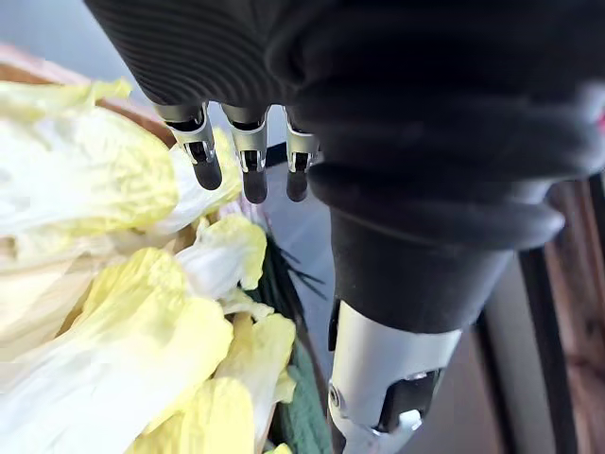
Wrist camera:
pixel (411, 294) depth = 71 millimeters
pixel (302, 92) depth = 64 millimeters
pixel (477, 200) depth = 56 millimeters
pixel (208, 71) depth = 75 millimeters
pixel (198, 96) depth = 88 millimeters
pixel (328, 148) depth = 67 millimeters
